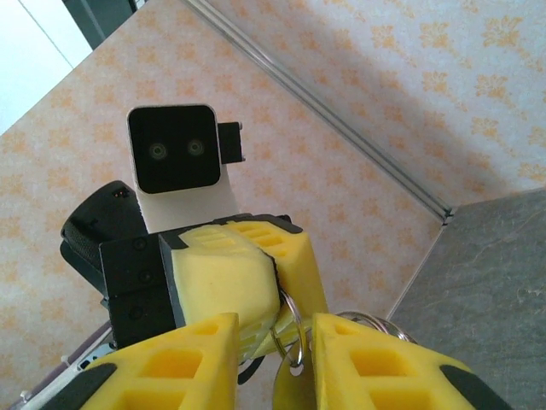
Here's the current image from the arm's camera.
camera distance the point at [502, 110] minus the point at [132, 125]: 39.9cm.
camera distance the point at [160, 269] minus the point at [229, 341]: 7.8cm.
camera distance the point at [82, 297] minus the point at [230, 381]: 64.2cm.
